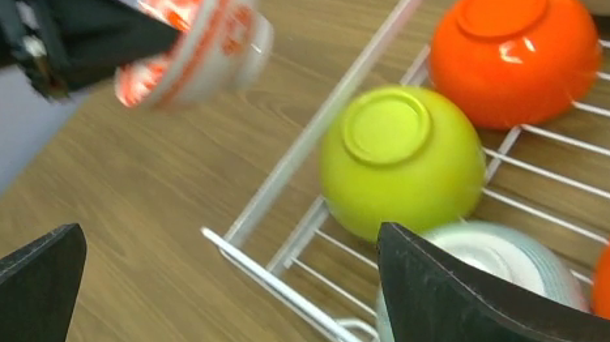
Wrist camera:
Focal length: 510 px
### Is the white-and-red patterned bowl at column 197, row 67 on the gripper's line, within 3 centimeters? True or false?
False

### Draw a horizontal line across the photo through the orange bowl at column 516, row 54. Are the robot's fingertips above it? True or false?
False

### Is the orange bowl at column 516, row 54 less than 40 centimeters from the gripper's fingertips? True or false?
True

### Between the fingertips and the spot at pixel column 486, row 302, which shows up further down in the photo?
The spot at pixel column 486, row 302

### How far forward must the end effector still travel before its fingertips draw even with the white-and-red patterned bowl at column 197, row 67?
Approximately 12.4 centimeters

